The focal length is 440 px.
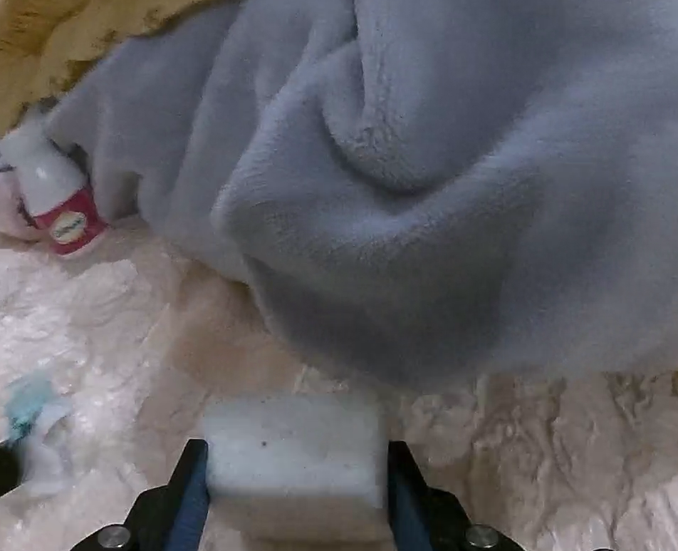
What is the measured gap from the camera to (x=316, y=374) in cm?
16.5

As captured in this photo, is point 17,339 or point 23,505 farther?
point 17,339

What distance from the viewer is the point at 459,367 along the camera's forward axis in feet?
0.31

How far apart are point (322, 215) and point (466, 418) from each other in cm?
8.8

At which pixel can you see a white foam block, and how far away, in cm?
(298, 470), 9.6 cm

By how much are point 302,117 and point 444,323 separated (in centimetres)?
5.2

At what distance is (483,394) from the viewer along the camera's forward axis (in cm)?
14.0

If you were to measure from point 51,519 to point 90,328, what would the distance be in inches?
4.01

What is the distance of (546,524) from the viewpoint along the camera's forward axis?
104 millimetres

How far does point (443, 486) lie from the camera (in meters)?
0.12

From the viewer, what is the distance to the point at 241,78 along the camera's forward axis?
13.6cm

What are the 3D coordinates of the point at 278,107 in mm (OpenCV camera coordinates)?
(-13, -39, 96)

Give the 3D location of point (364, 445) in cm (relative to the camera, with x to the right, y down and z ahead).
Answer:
(0.7, 4.0, 9.9)

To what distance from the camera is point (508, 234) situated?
7.2cm

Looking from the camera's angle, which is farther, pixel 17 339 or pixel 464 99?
pixel 17 339

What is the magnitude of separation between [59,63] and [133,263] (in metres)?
0.15

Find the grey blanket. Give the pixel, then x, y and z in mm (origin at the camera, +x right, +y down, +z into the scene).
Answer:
(498, 156), at (27, -20, 68)

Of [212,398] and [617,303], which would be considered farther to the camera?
[212,398]

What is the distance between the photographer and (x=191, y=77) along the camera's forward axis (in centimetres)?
15.6
